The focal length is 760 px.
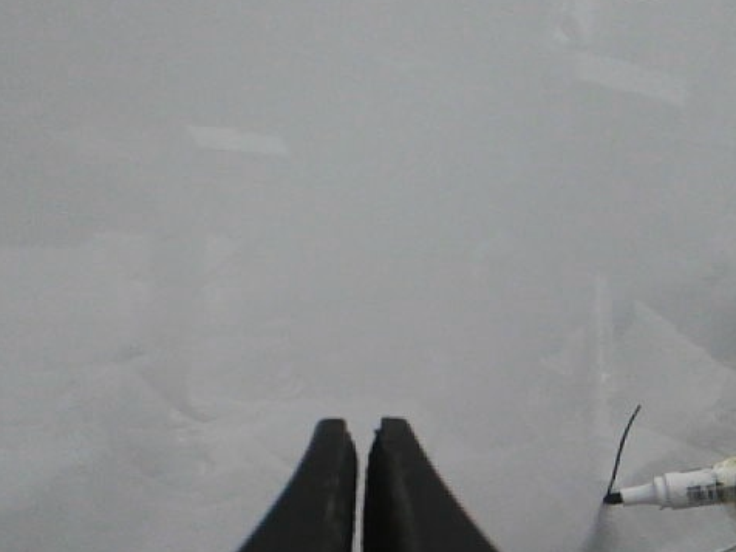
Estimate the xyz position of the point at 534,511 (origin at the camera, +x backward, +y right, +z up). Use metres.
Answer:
(-0.319, 0.069, -0.097)

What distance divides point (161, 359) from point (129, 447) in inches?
1.03

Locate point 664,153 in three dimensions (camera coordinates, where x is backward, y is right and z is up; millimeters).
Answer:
(-321, 124, 51)

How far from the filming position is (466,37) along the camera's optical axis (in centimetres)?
24.3

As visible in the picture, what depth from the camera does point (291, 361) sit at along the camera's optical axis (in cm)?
23.3

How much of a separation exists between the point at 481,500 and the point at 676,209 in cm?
15.3

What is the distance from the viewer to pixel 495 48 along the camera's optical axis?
25.0 centimetres

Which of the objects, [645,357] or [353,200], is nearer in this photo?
[353,200]

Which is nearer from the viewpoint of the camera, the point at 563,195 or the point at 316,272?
the point at 316,272

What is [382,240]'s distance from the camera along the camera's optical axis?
242 mm

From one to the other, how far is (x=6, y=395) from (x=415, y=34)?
0.15m

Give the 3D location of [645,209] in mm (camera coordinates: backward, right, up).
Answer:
(-323, 117, 28)

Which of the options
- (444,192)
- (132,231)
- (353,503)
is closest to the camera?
(353,503)

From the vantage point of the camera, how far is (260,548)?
7.8 cm

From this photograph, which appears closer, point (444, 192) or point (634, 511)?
point (444, 192)

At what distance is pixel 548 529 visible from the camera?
0.33 metres

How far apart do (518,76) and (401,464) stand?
0.636 feet

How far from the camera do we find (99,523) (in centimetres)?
21.0

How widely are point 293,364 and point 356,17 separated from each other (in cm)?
10.4

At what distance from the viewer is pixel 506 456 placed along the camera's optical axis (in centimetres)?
30.1

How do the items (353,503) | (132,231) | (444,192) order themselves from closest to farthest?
(353,503)
(132,231)
(444,192)

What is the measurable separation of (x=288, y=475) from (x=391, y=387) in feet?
0.15

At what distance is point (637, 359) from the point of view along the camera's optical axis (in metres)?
0.34
